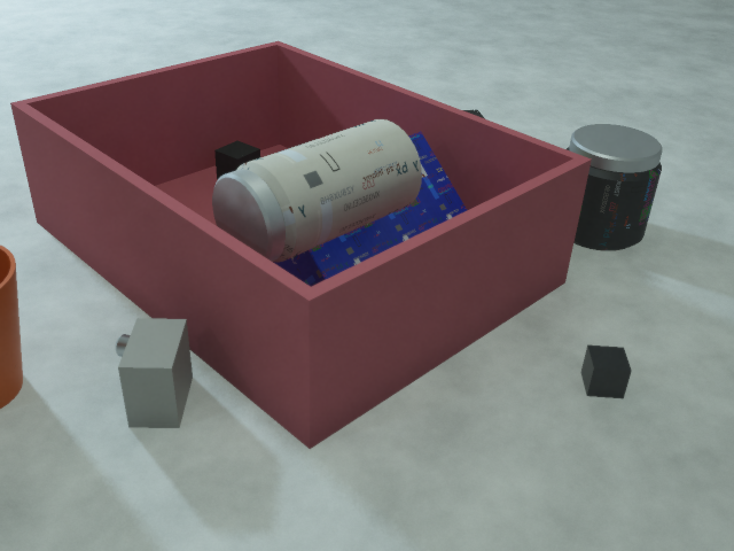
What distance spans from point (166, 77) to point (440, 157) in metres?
0.283

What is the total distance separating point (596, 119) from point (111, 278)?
2.185 feet

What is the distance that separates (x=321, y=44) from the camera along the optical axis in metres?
1.256

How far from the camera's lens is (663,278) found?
0.708 metres

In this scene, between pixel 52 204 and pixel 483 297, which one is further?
pixel 52 204

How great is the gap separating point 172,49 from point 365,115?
0.542 meters

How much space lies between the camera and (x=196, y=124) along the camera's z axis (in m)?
0.821

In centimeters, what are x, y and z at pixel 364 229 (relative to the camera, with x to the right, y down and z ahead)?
(-0.2, -3.7, 62.9)

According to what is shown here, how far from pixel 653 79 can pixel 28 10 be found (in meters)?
1.045

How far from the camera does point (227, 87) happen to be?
2.721ft

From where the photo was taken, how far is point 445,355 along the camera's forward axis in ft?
1.950

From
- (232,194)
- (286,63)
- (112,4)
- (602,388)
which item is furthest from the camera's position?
(112,4)

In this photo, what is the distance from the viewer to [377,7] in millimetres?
1458

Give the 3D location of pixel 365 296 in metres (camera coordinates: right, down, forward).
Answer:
(-0.001, 0.013, 0.488)

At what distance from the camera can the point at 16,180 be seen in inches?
32.32

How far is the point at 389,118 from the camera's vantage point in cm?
76.7

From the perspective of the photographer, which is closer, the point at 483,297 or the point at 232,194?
the point at 232,194

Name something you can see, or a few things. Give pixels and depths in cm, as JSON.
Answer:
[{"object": "block", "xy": [156, 373], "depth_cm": 50.1}, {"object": "jar", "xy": [616, 185], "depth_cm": 70.1}]
